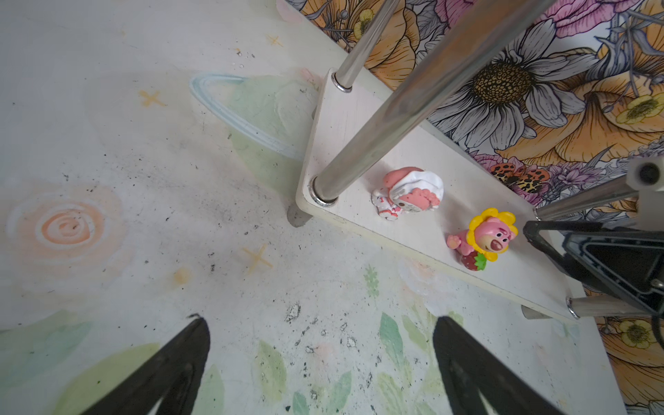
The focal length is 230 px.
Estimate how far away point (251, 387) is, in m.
0.185
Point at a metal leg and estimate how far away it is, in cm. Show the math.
Pixel: (387, 125)
Opposite edges: (409, 73), (439, 106)
Span in pixels = √((439 − 409)² + (106 − 73)²) = 45 px
Real span ≈ 2.4 cm
Depth = focal length × real span / span in pixels = 230 × 2.4 / 45 = 12.3 cm
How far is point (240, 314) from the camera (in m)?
0.202
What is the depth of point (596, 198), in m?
0.391
